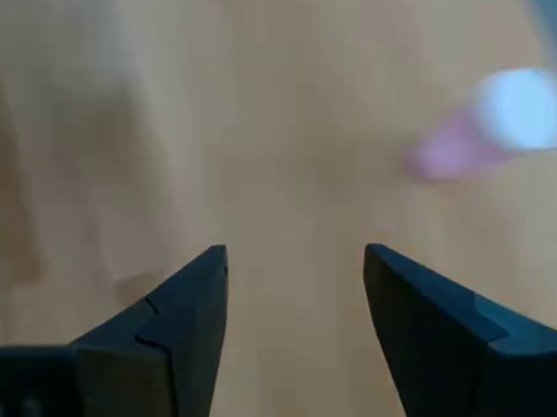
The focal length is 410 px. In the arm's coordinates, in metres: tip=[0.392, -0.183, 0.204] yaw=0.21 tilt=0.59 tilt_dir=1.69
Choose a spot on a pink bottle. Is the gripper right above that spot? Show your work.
Pink bottle: at (517, 119)
Going straight down, the gripper lands at: (278, 269)
Gap right in the picture ≈ 0.066 m
Gap up in the picture ≈ 0.042 m
Picture right, in the arm's axes = (cos(yaw), sin(yaw)) = (cos(0.21), sin(0.21)) = (0.978, 0.208)
Picture up, in the arm's axes = (-sin(yaw), cos(yaw)) = (-0.208, 0.978)
Move = gap right × picture right + gap up × picture up = 0.066 × (0.978, 0.208) + 0.042 × (-0.208, 0.978) = (0.056, 0.055) m
New position = tip + move = (0.392, -0.183) + (0.056, 0.055) = (0.448, -0.128) m
Distance to move = √(0.056² + 0.055²) = 0.078 m
Lined up (within 0.02 m)? 0.078 ≥ 0.02, so no
